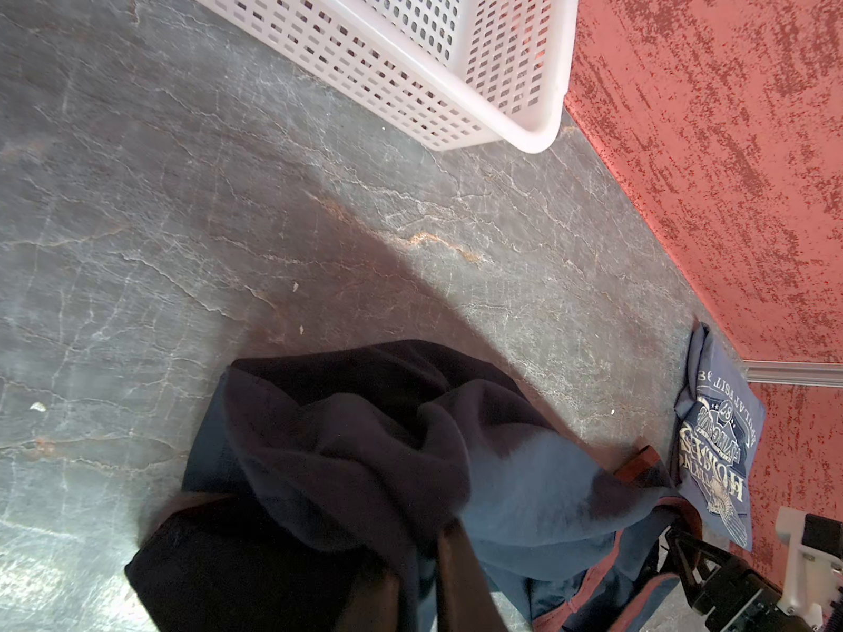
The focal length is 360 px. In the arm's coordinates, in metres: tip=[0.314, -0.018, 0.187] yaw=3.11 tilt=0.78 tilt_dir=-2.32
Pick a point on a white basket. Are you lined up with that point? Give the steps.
White basket: at (411, 53)
Spot straight below the gripper: (272, 417)
Error right in the picture ~ 0.043 m
Error up in the picture ~ 0.191 m
Picture right, in the arm's axes = (cos(yaw), sin(yaw)) = (cos(3.11), sin(3.11)) = (-1.000, 0.032)
Picture up, in the arm's axes = (-sin(yaw), cos(yaw)) = (-0.032, -1.000)
Move = error right * picture right + error up * picture up = 0.043 * (-1.000, 0.032) + 0.191 * (-0.032, -1.000) = (-0.049, -0.190) m
Target = tip + move = (0.314, -0.018) + (-0.049, -0.190) = (0.265, -0.208) m
Distance to move = sqrt((-0.049)**2 + (-0.190)**2) = 0.196 m
Lined up (within 0.02 m)? 0.196 >= 0.02, so no
